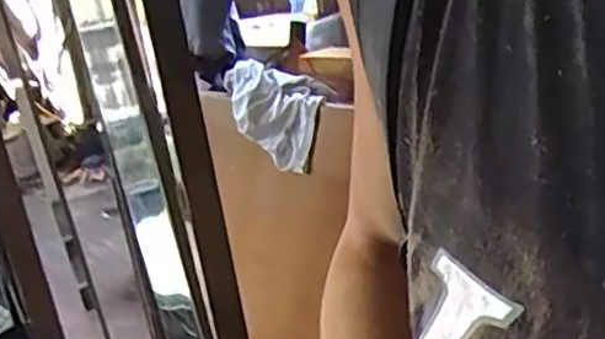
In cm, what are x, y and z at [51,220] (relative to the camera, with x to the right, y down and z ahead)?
(-56.6, 11.6, 165.2)

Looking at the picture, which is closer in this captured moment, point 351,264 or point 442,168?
point 442,168

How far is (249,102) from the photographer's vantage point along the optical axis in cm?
146.9

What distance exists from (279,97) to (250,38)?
1.498 metres

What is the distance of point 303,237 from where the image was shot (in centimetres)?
147.5

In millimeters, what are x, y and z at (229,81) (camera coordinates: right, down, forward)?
(-154, -186, 1544)

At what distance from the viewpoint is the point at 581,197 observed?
0.664ft

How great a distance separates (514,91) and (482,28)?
2.2cm

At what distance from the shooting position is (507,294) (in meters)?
0.229

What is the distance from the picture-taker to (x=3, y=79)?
53.07 inches

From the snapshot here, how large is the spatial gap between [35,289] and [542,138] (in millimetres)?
1273

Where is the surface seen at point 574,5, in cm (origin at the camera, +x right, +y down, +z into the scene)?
(7.4, -4.5, 19.4)

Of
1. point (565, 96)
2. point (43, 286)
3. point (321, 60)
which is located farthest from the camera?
point (321, 60)

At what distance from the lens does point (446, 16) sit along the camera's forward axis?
9.12 inches

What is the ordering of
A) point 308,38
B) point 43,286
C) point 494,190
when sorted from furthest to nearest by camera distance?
point 308,38
point 43,286
point 494,190

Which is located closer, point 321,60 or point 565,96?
point 565,96

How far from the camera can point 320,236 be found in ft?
4.844

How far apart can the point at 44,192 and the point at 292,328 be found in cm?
63.1

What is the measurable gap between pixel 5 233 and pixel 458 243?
116.7cm

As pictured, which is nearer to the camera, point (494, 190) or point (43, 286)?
point (494, 190)

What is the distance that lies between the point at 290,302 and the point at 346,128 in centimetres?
37.7

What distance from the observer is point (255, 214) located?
1503mm

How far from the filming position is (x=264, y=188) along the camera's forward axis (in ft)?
4.992
